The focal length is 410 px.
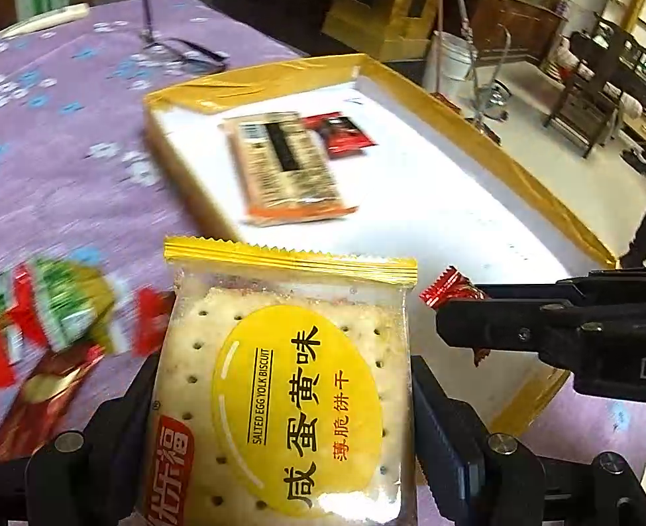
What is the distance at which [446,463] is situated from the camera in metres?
0.078

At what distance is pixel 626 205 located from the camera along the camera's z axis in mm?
2210

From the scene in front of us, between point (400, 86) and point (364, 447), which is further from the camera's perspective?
point (400, 86)

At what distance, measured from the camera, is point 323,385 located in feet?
0.322

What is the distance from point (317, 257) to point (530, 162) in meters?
2.401

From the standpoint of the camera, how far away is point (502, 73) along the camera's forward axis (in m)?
3.123

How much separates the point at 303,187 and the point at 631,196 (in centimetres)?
315.0

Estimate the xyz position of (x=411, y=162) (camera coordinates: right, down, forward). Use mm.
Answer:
(77, -85, 335)

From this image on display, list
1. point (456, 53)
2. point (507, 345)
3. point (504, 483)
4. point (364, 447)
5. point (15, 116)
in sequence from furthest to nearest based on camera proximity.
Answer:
point (456, 53) > point (15, 116) > point (507, 345) > point (364, 447) > point (504, 483)

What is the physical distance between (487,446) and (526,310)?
0.064m

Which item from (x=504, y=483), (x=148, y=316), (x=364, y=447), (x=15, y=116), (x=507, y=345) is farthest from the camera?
(x=15, y=116)

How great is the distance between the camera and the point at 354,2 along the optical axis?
1.884 metres

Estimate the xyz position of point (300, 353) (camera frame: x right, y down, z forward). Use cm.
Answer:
(-0.6, 2.3, 10.2)

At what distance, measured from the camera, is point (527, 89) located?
3.062 meters

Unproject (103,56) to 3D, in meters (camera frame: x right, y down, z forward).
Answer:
(-0.251, -0.241, 0.378)

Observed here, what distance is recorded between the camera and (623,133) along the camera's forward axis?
3.319 meters

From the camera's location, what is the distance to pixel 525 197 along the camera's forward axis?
0.998 ft

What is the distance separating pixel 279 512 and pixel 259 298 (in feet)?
0.188

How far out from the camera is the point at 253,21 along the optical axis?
248.3 centimetres

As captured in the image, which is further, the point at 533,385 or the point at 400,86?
the point at 400,86

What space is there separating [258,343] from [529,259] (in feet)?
0.854

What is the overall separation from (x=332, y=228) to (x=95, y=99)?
0.265 meters

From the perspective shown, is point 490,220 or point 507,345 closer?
point 507,345
